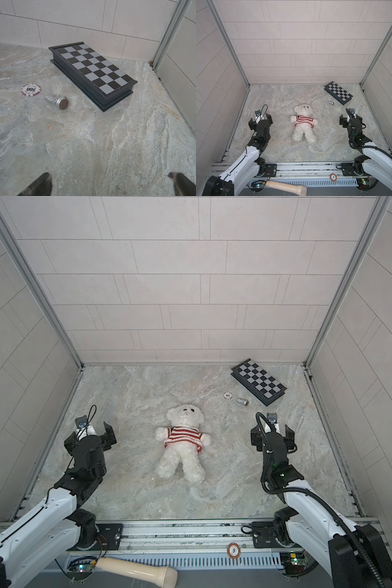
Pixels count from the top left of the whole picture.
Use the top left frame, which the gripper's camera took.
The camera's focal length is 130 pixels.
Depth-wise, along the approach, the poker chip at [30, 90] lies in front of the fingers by 23.0 cm.
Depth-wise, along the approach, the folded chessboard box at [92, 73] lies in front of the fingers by 28.1 cm.
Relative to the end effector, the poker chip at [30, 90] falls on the left.
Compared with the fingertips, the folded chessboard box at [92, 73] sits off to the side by 4.3 cm to the left.
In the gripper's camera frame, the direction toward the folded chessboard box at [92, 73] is up.
